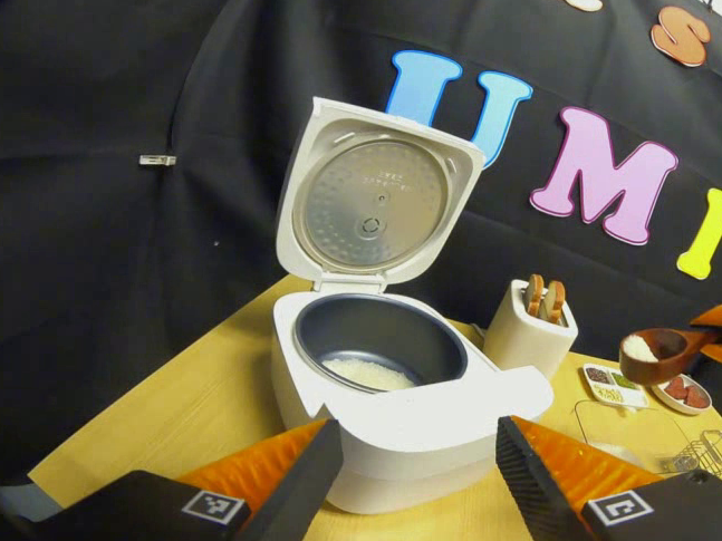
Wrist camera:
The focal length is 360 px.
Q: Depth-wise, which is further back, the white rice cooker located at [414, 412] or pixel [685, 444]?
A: Pixel [685, 444].
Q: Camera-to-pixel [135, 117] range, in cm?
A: Approximately 61.9 centimeters.
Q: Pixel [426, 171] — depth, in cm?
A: Approximately 41.6 centimeters.
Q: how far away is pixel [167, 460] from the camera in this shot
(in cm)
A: Approximately 29.2 centimeters.
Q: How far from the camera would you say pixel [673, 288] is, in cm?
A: Approximately 70.2 centimeters.
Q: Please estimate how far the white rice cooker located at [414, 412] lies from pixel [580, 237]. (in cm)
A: Approximately 72.9 centimeters.
